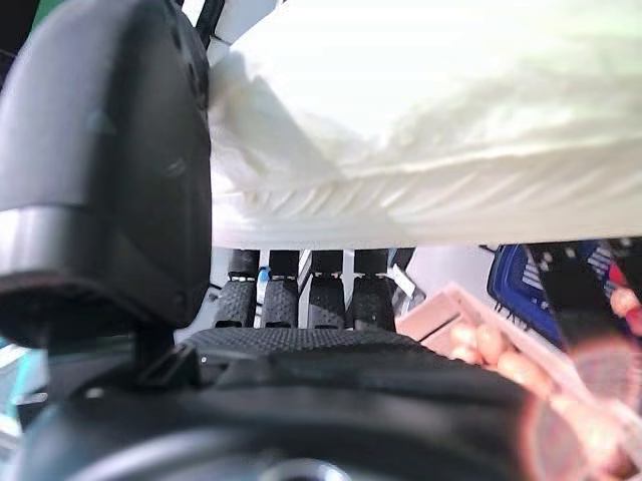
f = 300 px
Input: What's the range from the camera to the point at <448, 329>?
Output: 65.7 cm, roughly.
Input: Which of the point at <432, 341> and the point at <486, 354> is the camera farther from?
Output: Farther: the point at <432, 341>
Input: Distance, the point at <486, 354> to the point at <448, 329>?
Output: ~11.7 cm
